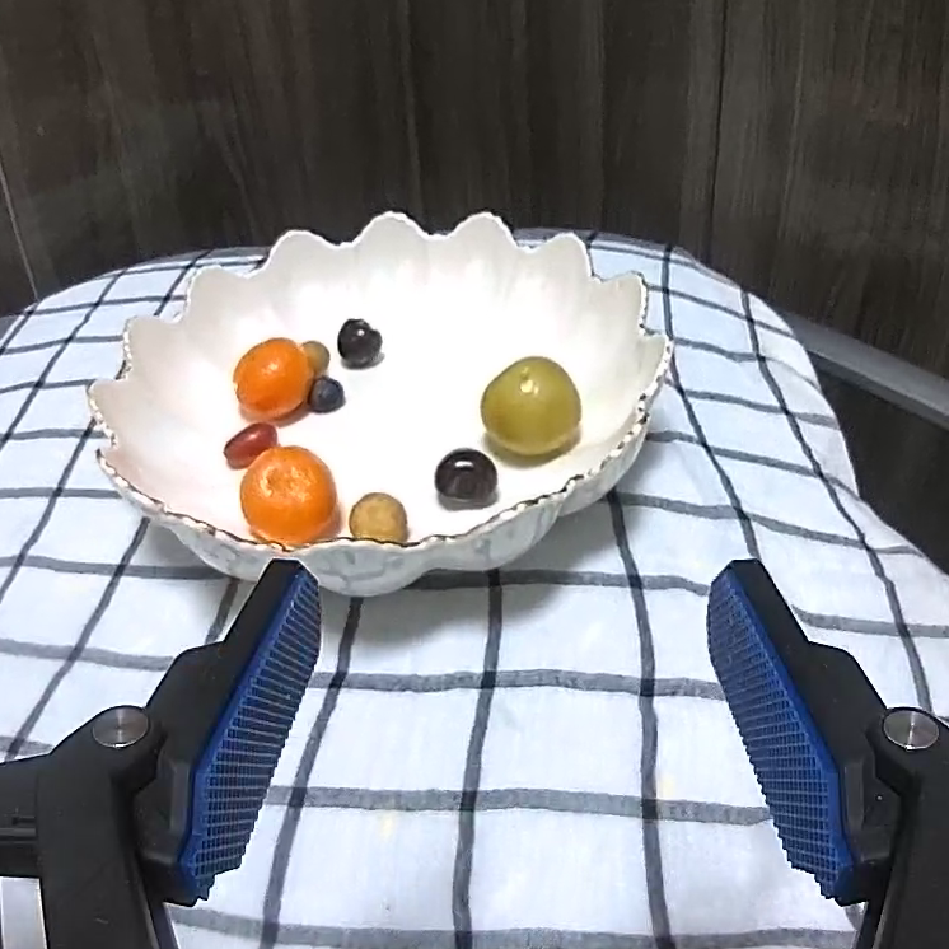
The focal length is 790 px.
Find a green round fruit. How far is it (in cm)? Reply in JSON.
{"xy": [529, 408], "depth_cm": 36.3}
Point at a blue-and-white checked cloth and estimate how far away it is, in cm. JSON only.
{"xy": [504, 822], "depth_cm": 23.1}
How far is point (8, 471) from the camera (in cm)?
38.6
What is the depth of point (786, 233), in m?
0.57
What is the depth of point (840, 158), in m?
0.51
